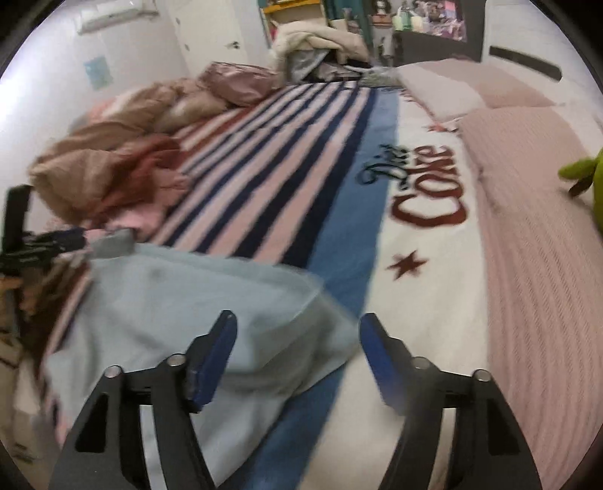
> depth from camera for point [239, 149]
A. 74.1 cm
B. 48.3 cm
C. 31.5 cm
B
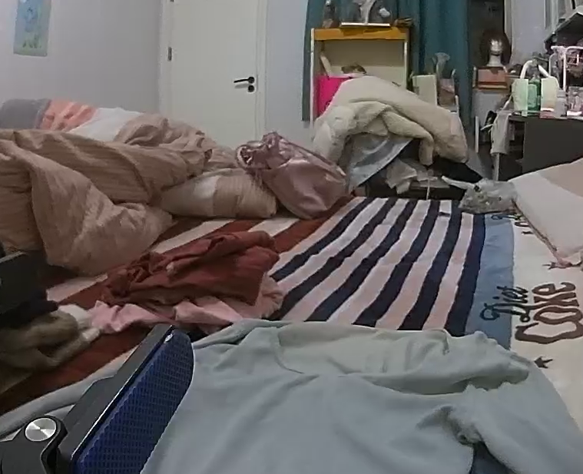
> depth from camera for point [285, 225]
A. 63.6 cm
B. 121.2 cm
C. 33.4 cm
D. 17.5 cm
B
